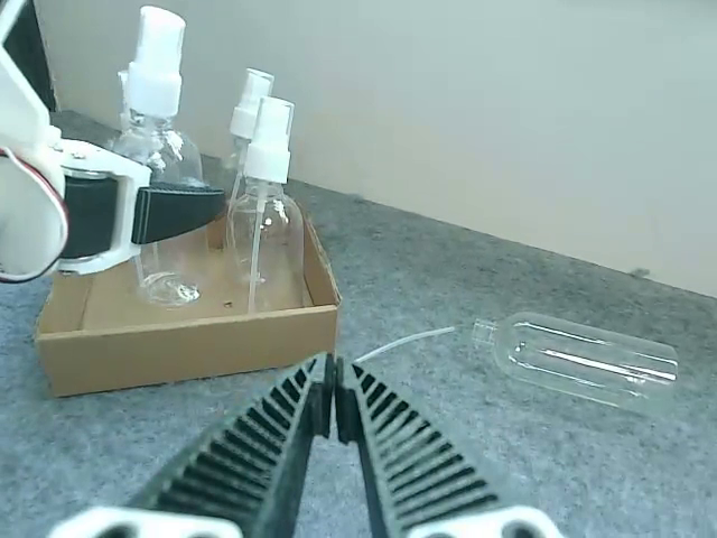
Input: point (683, 461) further from lens than the pale wall at (504, 135)
1. Yes 2. No
Output: 2
Input: distance camera point (410, 74)
1. 0.96 metres 2. 0.44 metres 3. 2.12 metres
Output: 2
Input: Guess how far point (192, 197) is from the lens.
1. 0.16 metres 2. 0.11 metres 3. 0.23 metres 4. 0.08 metres
Output: 3
Input: Measured from the camera, is point (670, 146) farther than point (435, 139)?
1. Yes 2. No
Output: 2
Input: Find the distance between point (54, 259) and the camera.
1. 0.10 metres 2. 0.34 metres 3. 0.18 metres
Output: 3
Input: Is point (253, 158) out past 0.5 metres from the camera?
1. No 2. Yes
Output: 1
